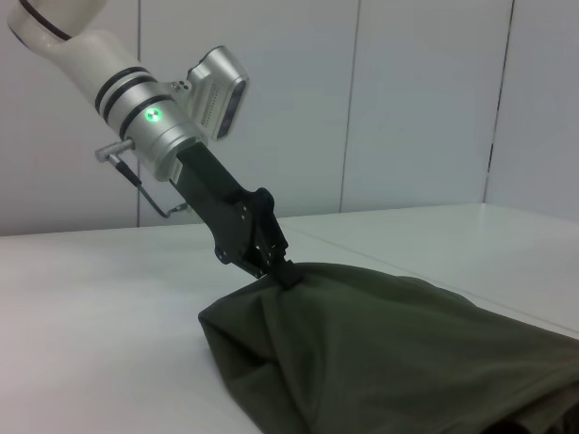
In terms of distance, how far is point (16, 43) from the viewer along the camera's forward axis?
0.772 metres

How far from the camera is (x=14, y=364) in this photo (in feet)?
1.354

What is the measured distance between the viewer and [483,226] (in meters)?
1.063

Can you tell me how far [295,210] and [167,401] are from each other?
0.705 meters

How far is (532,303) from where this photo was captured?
0.618m

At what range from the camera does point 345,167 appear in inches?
43.39

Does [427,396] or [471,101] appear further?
[471,101]

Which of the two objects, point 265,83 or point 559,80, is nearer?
point 265,83

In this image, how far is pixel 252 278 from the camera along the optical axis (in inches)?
25.66

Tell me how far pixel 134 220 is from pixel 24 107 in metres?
0.225

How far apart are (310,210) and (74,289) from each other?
57.3 centimetres

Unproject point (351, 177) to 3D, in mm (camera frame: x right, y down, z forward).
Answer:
(121, -78, 1116)

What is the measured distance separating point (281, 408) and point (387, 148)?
0.845m

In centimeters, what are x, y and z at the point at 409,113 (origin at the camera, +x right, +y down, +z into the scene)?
(24.3, -21.0, 115.5)

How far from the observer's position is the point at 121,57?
530mm

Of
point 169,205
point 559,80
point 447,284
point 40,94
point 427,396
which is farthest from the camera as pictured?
point 559,80

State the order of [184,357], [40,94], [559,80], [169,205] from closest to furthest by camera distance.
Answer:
[184,357] → [40,94] → [169,205] → [559,80]

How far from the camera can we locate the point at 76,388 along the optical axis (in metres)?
0.388

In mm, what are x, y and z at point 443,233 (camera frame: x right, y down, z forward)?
(263, 29, 971)

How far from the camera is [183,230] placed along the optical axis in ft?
2.843

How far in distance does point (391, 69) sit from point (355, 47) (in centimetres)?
9.5

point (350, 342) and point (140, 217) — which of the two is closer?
point (350, 342)

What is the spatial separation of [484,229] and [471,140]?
301 mm
